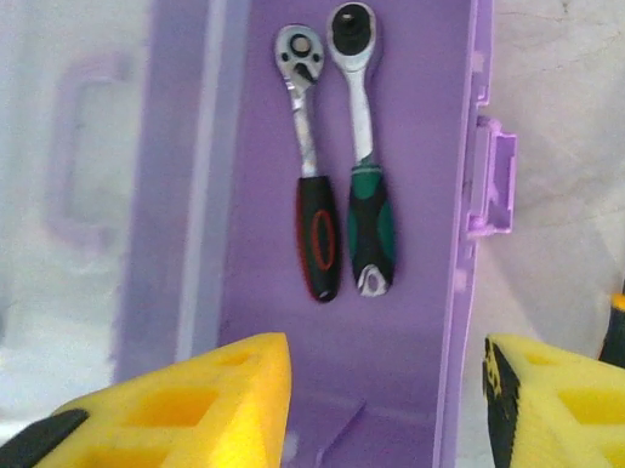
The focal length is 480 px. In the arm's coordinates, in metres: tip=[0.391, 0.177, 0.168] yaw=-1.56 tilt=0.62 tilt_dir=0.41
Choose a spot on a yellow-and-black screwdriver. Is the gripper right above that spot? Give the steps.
Yellow-and-black screwdriver: at (624, 307)
Where the gripper would land: (446, 299)
Offset right in the picture ≈ 0.069 m
Offset up in the picture ≈ -0.010 m
Picture right, in the arm's axes = (cos(yaw), sin(yaw)) = (cos(-1.56), sin(-1.56)) = (0.011, -1.000)
Picture up, in the arm's axes = (-sin(yaw), cos(yaw)) = (1.000, 0.011)
Move = offset right × picture right + offset up × picture up = 0.069 × (0.011, -1.000) + (-0.010) × (1.000, 0.011) = (-0.009, -0.069) m
Goal = tip + move = (0.391, 0.177) + (-0.009, -0.069) = (0.382, 0.108) m
Length of the move = √((-0.009)² + (-0.069)²) = 0.070 m
Lined up (within 0.02 m)? 0.070 ≥ 0.02, so no
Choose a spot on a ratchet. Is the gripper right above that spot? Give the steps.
Ratchet: at (299, 44)
Where the gripper would land: (446, 299)
Offset right in the picture ≈ -0.082 m
Offset up in the picture ≈ 0.124 m
Picture right, in the arm's axes = (cos(yaw), sin(yaw)) = (cos(-1.56), sin(-1.56)) = (0.011, -1.000)
Picture up, in the arm's axes = (-sin(yaw), cos(yaw)) = (1.000, 0.011)
Move = offset right × picture right + offset up × picture up = -0.082 × (0.011, -1.000) + 0.124 × (1.000, 0.011) = (0.123, 0.083) m
Goal = tip + move = (0.391, 0.177) + (0.123, 0.083) = (0.514, 0.260) m
Length of the move = √(0.123² + 0.083²) = 0.148 m
Lined up (within 0.02 m)? 0.148 ≥ 0.02, so no
